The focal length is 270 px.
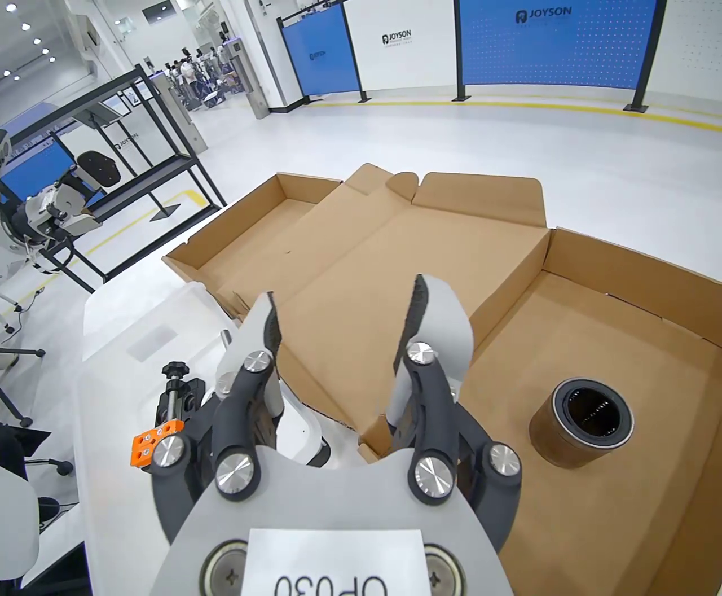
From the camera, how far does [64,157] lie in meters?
3.23

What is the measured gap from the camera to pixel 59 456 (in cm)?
133.0

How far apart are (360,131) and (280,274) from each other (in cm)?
285.3

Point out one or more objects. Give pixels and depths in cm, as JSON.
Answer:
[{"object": "dark cylindrical sleeve", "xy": [581, 415], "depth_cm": 20.1}]

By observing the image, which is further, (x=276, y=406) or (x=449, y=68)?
(x=449, y=68)

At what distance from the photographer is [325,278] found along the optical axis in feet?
1.27

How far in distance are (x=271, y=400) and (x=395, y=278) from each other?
0.27 m

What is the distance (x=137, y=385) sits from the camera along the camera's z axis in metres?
0.39

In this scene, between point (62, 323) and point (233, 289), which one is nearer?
point (233, 289)

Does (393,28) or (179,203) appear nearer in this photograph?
(393,28)

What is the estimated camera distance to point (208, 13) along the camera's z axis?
3.95 m

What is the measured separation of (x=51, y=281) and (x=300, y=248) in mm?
4016

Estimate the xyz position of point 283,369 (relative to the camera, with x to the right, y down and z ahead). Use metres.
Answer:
(-0.057, 0.069, 0.248)

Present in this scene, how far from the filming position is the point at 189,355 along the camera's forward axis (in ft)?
1.37

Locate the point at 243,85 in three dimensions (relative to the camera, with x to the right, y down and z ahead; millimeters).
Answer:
(-1561, -3229, 4083)

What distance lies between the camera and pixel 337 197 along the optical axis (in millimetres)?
498

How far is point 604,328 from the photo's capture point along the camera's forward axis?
27.4 cm

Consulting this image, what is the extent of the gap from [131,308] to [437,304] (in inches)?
26.52
